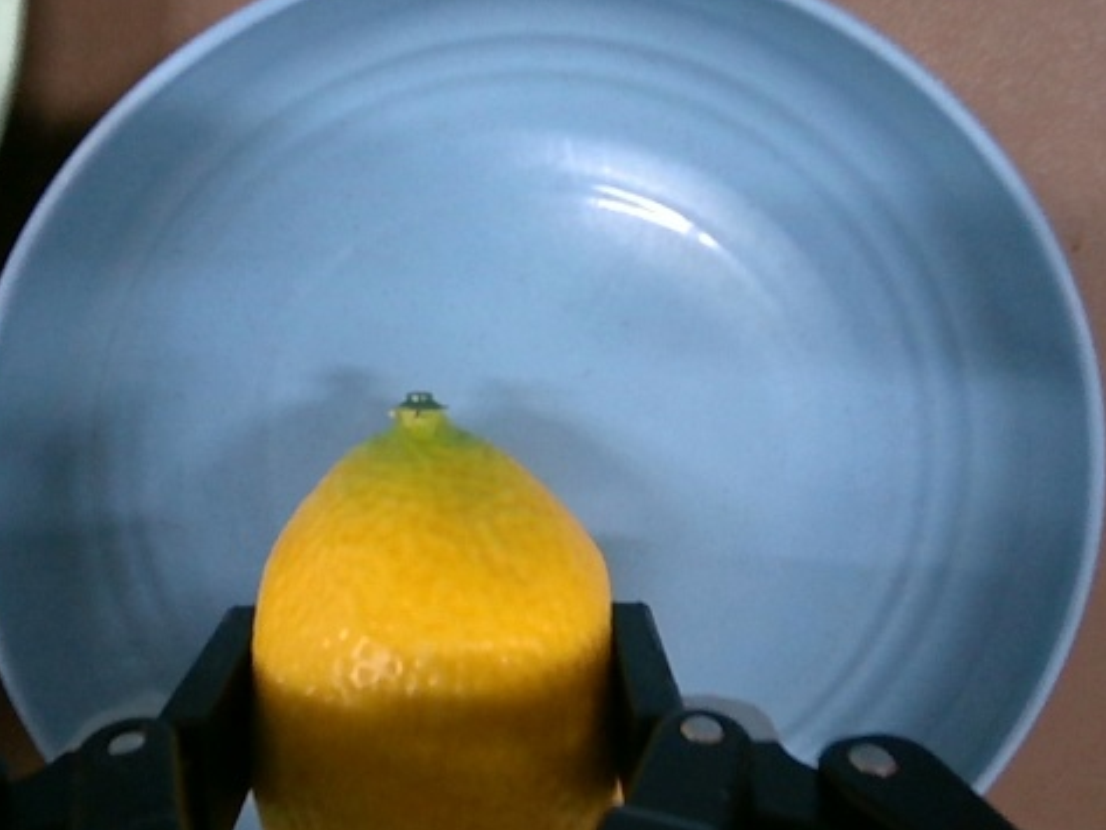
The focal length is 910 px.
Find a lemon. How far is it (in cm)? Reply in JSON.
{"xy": [424, 632], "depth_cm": 11.9}
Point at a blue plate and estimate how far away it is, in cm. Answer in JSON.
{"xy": [798, 330], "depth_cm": 16.9}
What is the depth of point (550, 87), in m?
0.16
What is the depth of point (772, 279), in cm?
16.7
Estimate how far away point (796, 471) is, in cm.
17.4
